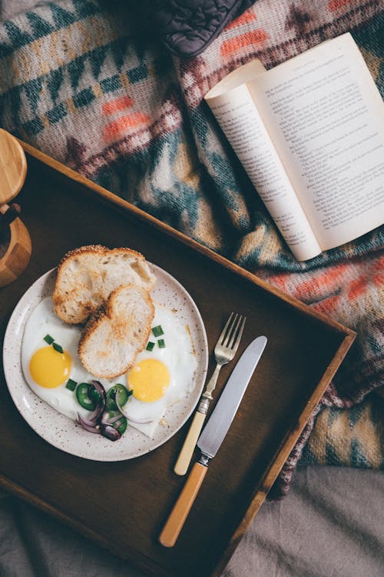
The span of the butter knife from edge to edge is 0.9 inches.
The length of the toasted bread slice @ <96, 279> is about 4.1 inches.
The butter knife has a depth from the camera of 29.6 inches.
The estimated width of the toasted bread slice @ <96, 279> is 2.4 inches.
The longest side of the butter knife is approximately 9.4 inches.
The book page @ <264, 167> sits 31.5 inches from the camera.
